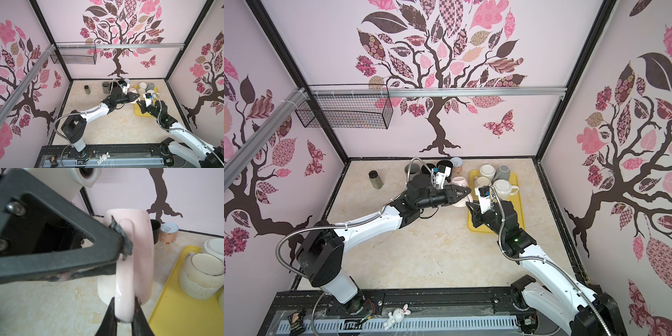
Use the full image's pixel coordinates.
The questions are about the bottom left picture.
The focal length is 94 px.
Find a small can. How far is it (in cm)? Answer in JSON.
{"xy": [168, 233], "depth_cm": 39.1}
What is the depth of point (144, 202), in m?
0.554
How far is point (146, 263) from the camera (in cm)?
10.0
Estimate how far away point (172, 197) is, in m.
0.466
